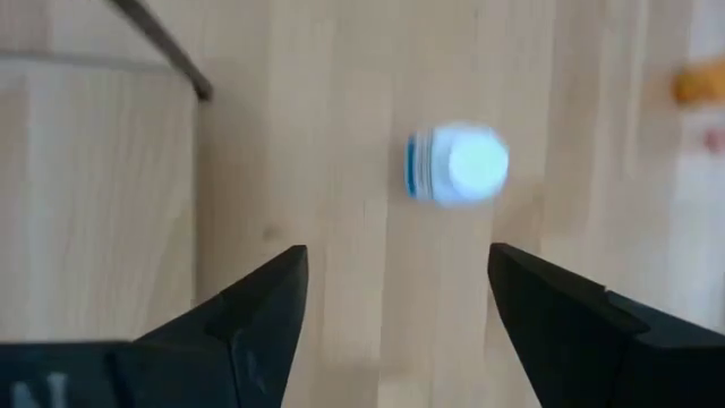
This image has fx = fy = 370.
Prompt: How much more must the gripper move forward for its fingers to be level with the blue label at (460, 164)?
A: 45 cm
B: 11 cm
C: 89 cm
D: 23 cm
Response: B

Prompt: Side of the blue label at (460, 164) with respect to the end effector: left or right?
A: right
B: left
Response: A

